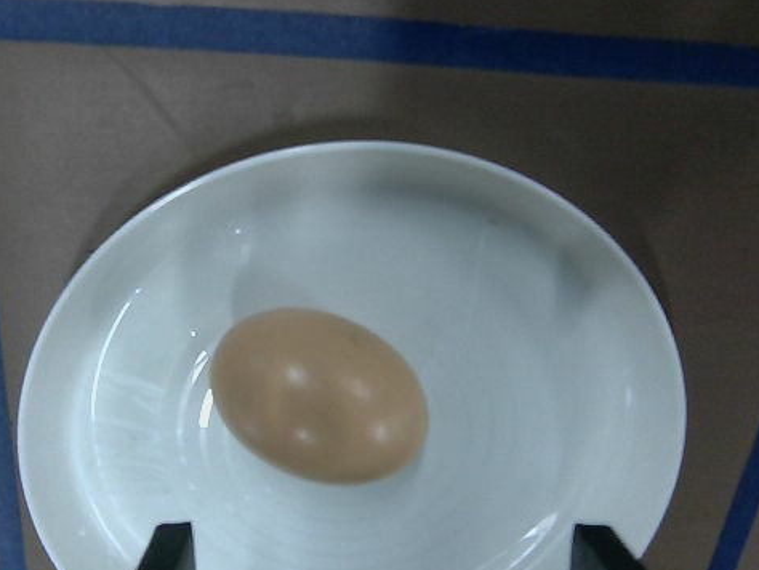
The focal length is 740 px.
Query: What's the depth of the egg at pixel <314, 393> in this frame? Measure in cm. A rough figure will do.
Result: 21
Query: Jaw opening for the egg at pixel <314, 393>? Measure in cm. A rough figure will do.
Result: 7
